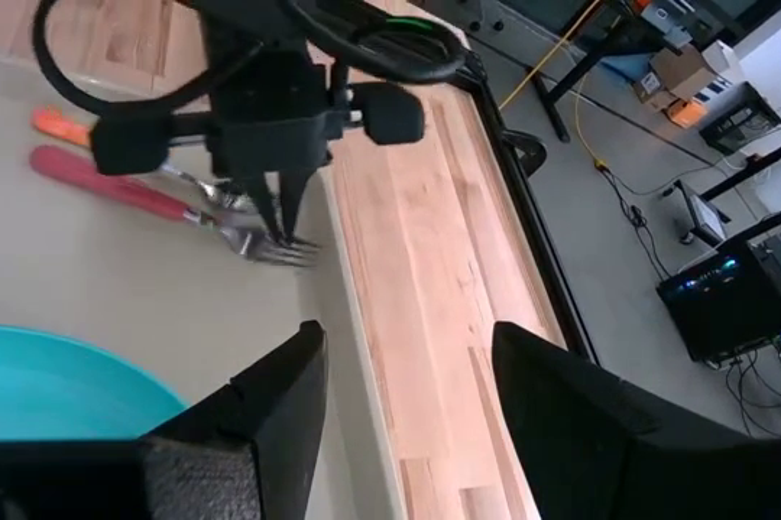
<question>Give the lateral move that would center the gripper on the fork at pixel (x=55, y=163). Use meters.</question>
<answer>About 0.213 m left.</answer>
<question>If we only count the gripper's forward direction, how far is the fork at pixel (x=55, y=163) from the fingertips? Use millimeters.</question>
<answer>202 mm or so.</answer>
